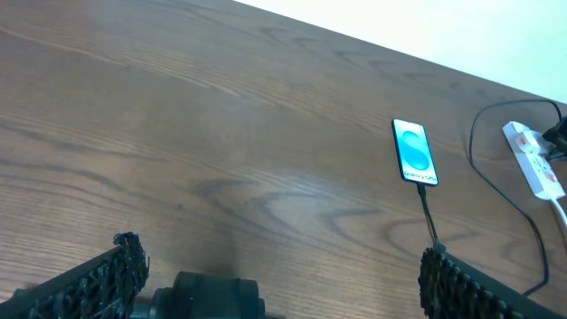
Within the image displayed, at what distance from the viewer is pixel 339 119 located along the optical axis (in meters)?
0.606

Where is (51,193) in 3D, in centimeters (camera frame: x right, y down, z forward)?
(-30.9, 4.6, 38.6)

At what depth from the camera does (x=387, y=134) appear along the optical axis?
0.619 meters

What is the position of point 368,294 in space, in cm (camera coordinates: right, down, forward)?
(12.1, 19.1, 41.5)

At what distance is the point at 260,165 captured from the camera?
49.5cm

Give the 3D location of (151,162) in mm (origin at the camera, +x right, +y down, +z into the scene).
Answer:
(-202, 4, 449)

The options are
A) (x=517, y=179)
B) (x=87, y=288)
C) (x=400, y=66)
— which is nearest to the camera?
(x=87, y=288)

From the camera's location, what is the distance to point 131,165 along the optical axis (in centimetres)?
43.8

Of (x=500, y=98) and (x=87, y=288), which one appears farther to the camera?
(x=500, y=98)

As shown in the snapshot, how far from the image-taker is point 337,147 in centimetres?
56.1

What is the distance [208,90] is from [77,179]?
265 mm

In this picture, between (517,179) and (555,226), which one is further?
(517,179)

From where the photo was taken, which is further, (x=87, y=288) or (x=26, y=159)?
(x=26, y=159)

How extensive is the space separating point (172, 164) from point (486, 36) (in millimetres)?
849

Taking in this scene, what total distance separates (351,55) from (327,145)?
32.7 cm

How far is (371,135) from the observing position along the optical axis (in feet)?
1.982

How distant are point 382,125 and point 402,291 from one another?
337 millimetres

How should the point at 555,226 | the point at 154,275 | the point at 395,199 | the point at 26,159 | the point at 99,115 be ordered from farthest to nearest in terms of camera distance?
the point at 555,226
the point at 395,199
the point at 99,115
the point at 26,159
the point at 154,275

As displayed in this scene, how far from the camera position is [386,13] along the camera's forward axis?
755 mm

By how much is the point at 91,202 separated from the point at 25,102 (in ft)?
0.702

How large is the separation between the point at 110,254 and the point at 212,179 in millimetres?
379

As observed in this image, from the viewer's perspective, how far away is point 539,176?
62.4 centimetres

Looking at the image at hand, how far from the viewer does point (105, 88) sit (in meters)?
0.505
